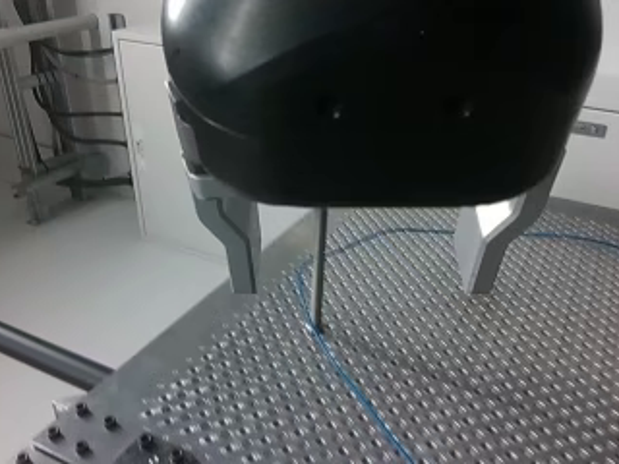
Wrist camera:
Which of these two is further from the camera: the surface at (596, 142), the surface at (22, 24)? the surface at (22, 24)
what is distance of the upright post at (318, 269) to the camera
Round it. approx. 56 cm
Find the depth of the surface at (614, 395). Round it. approx. 53 cm
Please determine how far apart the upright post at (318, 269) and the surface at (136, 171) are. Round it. approx. 156 cm
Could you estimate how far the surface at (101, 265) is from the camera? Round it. approx. 196 cm
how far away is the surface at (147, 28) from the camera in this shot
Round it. approx. 184 cm
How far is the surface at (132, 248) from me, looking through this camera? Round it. approx. 206 cm
